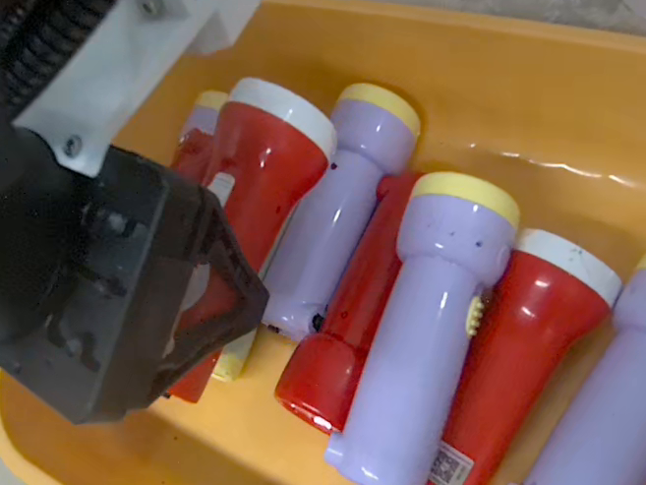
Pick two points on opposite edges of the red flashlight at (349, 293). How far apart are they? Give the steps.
Actual span: about 11.9 cm
Endpoints: (304, 420), (392, 177)
Apparent span = sqrt((392 - 304)^2 + (420 - 177)^2) = 258 px
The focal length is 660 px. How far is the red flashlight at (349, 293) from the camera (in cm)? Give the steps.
Distance = focal length * actual span / apparent span = 660 * 11.9 / 258 = 30.4 cm
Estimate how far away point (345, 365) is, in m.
0.293
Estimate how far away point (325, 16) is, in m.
0.328
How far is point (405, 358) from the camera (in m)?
0.264
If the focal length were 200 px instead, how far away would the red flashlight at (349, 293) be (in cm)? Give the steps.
Distance = focal length * actual span / apparent span = 200 * 11.9 / 258 = 9.2 cm
